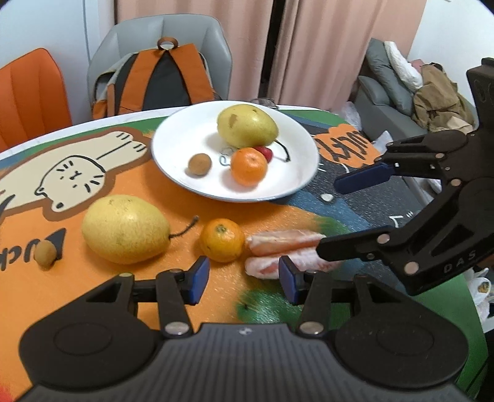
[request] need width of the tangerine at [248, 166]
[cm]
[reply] ~4.1 centimeters.
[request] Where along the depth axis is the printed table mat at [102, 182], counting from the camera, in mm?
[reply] ~256 millimeters.
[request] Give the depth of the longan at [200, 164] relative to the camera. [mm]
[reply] ~258 millimeters.
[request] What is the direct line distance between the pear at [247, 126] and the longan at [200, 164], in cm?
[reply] ~7.4 centimeters.
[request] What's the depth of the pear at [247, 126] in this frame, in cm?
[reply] ~26.9 centimeters.
